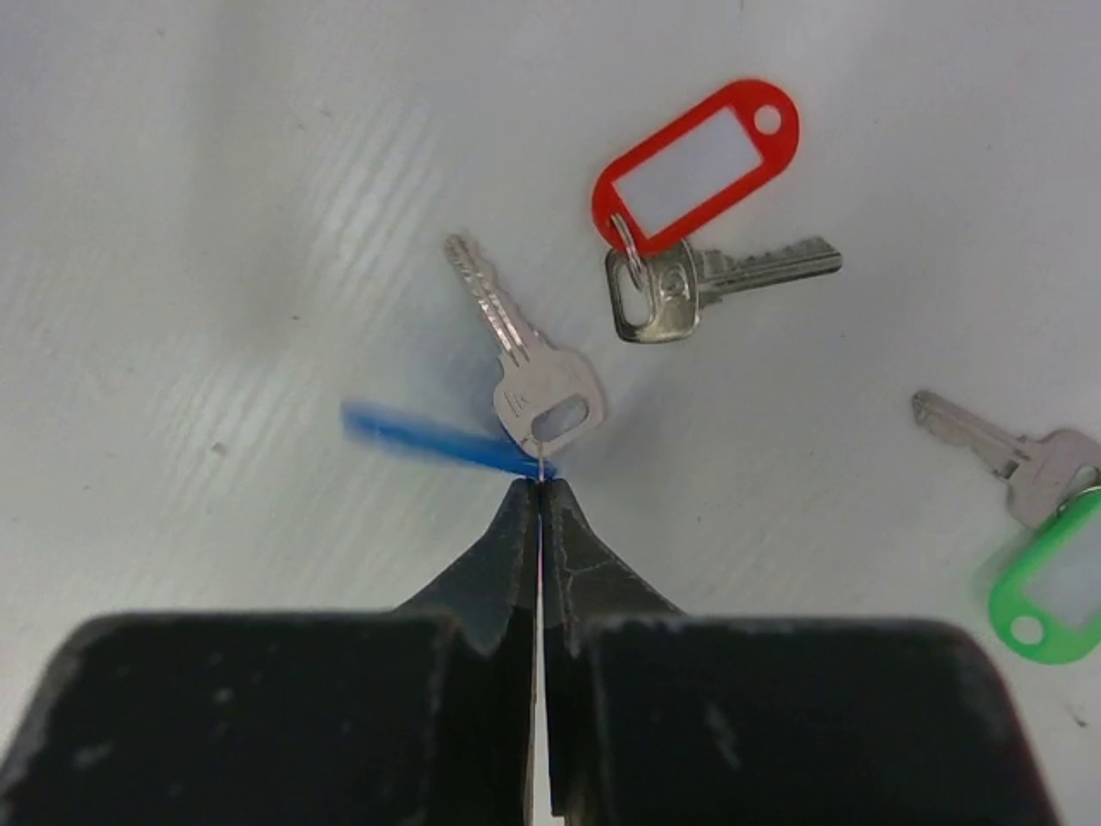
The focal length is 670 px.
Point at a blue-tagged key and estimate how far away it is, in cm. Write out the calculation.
Pixel: (372, 422)
Endpoints: (343, 416), (538, 466)
Size in the image = √((538 - 343)² + (466 - 416)²) = 201 px
True size ≈ 4.7 cm
Distance from the camera = focal length × true size / size in the image = 670 × 4.7 / 201 = 15.7 cm
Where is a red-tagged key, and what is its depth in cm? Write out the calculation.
Pixel: (731, 141)
Endpoints: (599, 231), (793, 102)
Size in the image = √((793 - 599)² + (231 - 102)²) = 233 px
True size ≈ 4.9 cm
Distance from the camera = focal length × true size / size in the image = 670 × 4.9 / 233 = 14.1 cm
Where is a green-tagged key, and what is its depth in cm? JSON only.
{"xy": [1045, 603], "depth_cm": 15.5}
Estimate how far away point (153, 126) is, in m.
0.14
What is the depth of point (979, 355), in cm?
15.4
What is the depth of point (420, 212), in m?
0.15
